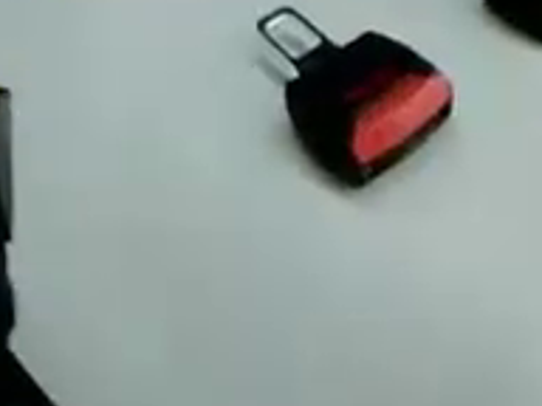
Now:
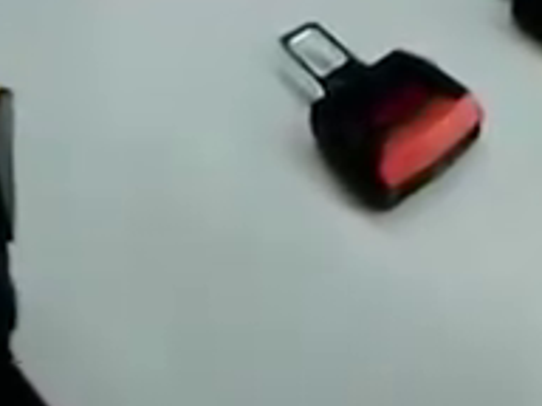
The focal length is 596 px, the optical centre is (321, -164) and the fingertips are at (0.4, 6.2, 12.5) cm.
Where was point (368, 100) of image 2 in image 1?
[340, 80]
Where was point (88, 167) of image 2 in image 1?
[75, 155]
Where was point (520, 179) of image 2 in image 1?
[494, 157]
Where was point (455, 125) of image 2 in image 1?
[426, 103]
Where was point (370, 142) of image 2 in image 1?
[342, 121]
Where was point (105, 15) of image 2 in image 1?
[90, 7]
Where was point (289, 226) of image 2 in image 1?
[270, 211]
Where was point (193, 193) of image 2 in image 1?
[175, 175]
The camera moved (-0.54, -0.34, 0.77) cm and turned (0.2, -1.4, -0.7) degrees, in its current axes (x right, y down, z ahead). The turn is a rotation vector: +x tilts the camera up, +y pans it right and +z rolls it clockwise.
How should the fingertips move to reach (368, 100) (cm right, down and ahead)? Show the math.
Same point in image 1: (340, 80)
Lens distortion: too large to triangulate
Estimated depth ≈ 19.1 cm
Right of the camera ≈ 1.6 cm
Down from the camera ≈ 9.1 cm
From the fingertips = (right, down, depth) − fingertips = (1.6, 9.1, 19.1) − (0.4, 6.2, 12.5) = (1.2, 2.9, 6.6) cm
Between the fingers? no
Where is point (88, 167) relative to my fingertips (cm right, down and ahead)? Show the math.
Same point in image 1: (75, 155)
Lens distortion: too large to triangulate
Estimated depth ≈ 19.2 cm
Right of the camera ≈ -9.0 cm
Down from the camera ≈ 12.8 cm
From the fingertips = (right, down, depth) − fingertips = (-9.0, 12.8, 19.2) − (0.4, 6.2, 12.5) = (-9.4, 6.6, 6.7) cm
Between the fingers? no
